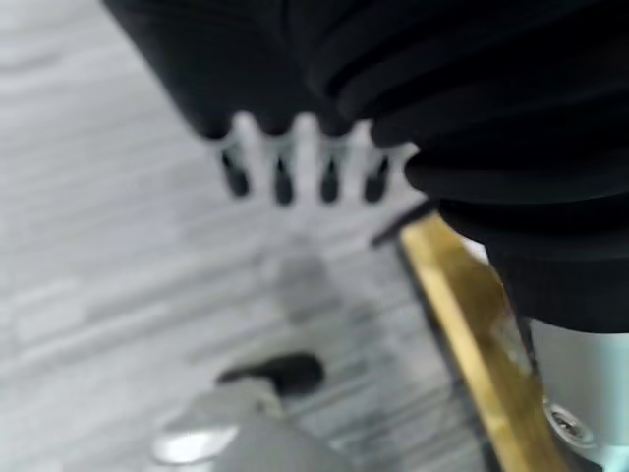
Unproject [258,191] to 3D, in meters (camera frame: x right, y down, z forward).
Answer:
(-0.127, -0.127, 0.625)

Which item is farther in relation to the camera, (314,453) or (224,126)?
(314,453)

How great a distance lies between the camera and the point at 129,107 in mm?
646

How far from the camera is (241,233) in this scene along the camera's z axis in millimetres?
601

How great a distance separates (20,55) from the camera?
2.133 feet

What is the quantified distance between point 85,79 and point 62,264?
0.40 m

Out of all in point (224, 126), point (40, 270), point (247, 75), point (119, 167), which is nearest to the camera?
point (247, 75)

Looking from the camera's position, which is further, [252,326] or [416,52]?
[252,326]

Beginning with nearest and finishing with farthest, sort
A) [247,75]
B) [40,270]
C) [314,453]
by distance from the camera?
[247,75], [314,453], [40,270]

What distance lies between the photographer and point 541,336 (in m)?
0.16

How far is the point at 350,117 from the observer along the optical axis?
0.09 meters

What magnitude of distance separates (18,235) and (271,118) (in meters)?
0.69

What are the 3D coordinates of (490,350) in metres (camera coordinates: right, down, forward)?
(0.264, 0.151, 0.482)

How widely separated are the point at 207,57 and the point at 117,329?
586 millimetres

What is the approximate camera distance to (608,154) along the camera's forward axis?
0.247 feet

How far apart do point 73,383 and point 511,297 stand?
64.8cm

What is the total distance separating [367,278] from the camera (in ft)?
1.99

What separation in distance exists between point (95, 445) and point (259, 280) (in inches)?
14.44

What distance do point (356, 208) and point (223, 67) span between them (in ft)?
1.84

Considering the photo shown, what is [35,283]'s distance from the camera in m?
0.54

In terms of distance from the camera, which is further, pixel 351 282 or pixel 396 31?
pixel 351 282

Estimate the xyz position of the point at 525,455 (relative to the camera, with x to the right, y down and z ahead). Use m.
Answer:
(0.295, 0.292, 0.444)

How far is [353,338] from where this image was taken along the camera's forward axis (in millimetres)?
574
